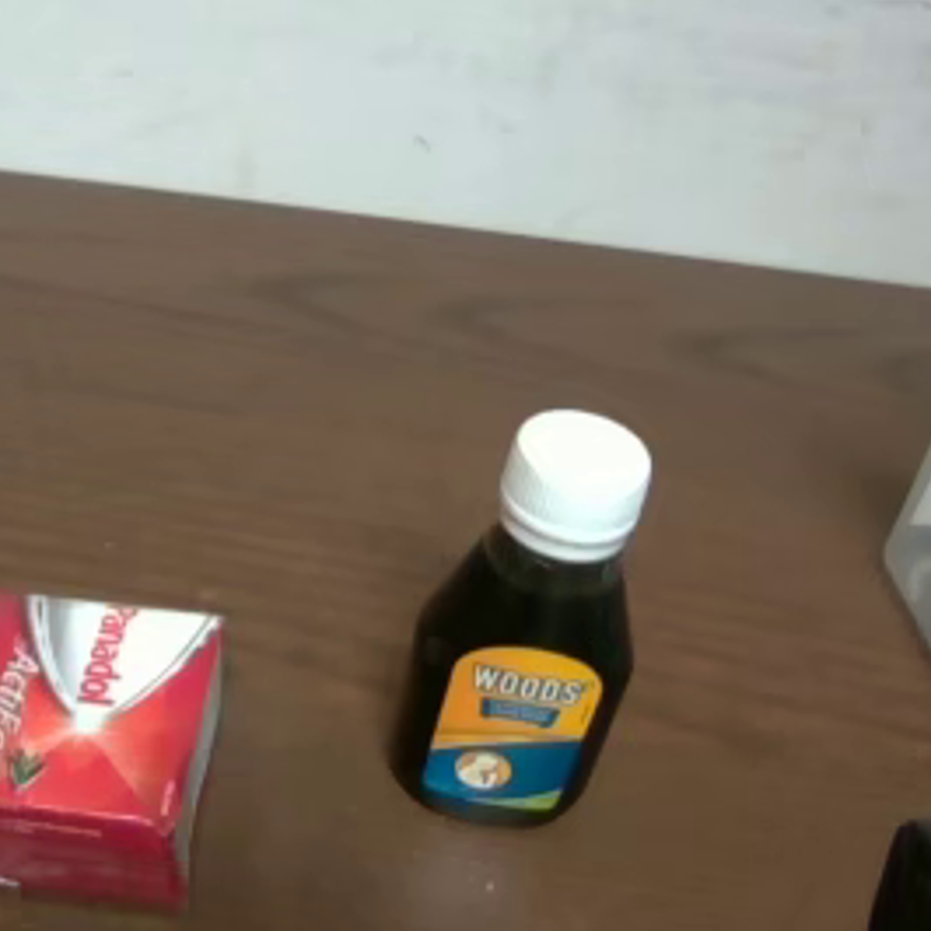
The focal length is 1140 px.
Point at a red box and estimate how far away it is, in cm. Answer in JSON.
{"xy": [15, 768], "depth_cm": 26.0}
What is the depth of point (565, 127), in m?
0.572
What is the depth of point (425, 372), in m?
0.486
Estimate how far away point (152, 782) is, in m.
0.261
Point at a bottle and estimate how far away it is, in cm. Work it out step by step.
Location: (523, 659)
Opposite edges: (434, 597), (629, 636)
Span in pixels = √((629 − 434)² + (636 − 597)²) = 199 px
True span ≈ 4.6 cm
Depth = focal length × true span ÷ span in pixels = 1140 × 4.6 ÷ 199 = 26.4 cm
